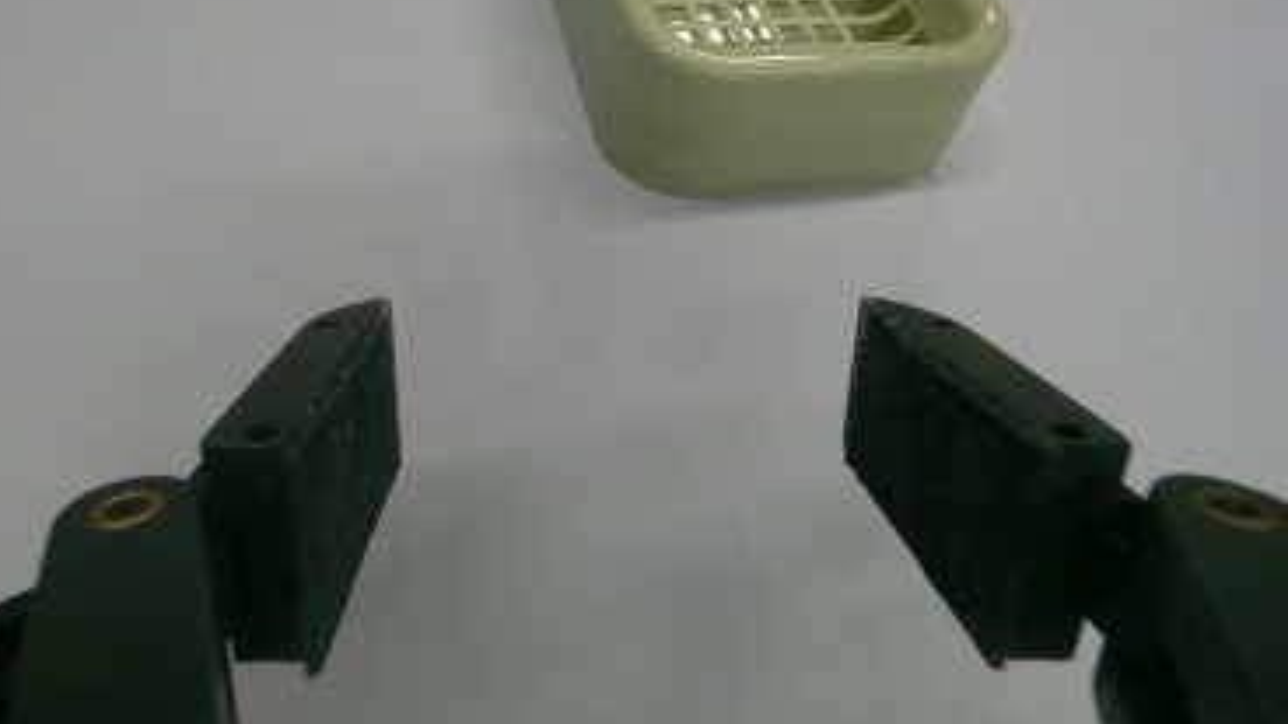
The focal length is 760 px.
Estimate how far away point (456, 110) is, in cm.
17.5
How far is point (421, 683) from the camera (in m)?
0.108
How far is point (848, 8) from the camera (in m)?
0.185
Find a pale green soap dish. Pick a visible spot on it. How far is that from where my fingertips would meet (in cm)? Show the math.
Where the fingertips would meet: at (615, 351), depth ≈ 11.2 cm
Pale green soap dish: at (785, 26), depth ≈ 17.7 cm
Ahead = object depth − fingertip depth = 17.7 − 11.2 = 6.5 cm
Right of the fingertips ≈ 4.6 cm
Down from the fingertips ≈ -7.2 cm
Total distance = √(ahead² + right² + down²) = √(6.5² + 4.6² + (-7.2)²) = 10.7 cm
